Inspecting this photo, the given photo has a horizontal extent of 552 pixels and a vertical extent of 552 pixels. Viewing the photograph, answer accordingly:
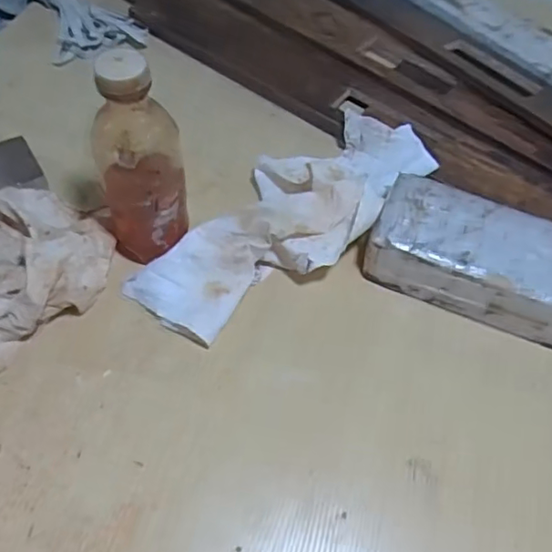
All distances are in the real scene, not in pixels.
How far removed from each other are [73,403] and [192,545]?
15.3 centimetres

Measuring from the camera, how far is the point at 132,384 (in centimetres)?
50.9

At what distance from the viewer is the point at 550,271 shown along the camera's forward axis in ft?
1.734

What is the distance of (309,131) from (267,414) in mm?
348

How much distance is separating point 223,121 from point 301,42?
16.4 centimetres

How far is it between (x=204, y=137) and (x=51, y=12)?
0.299 meters

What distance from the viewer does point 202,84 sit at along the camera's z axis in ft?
2.352

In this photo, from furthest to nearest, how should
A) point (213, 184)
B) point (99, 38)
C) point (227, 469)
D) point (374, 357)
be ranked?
1. point (99, 38)
2. point (213, 184)
3. point (374, 357)
4. point (227, 469)

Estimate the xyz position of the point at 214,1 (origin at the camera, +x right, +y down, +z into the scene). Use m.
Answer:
(-0.082, -0.368, 0.791)

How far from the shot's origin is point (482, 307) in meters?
0.540

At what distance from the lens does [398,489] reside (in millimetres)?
470

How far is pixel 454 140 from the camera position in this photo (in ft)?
2.181

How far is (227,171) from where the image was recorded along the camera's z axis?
64.7 cm

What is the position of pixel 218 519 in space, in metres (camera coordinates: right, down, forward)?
(-0.044, 0.185, 0.448)

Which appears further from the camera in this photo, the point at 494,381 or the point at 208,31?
the point at 208,31

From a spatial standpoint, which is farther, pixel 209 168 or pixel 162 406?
pixel 209 168

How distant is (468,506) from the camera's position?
474 mm

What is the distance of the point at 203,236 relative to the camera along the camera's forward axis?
54.9 cm

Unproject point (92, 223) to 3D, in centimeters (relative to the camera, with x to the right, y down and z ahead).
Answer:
(-17.4, -5.0, 56.0)

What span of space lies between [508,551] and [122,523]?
29.7 cm

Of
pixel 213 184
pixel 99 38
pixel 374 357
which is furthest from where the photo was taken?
pixel 99 38

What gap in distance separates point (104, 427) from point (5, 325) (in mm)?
126

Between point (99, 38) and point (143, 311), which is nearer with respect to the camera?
point (143, 311)
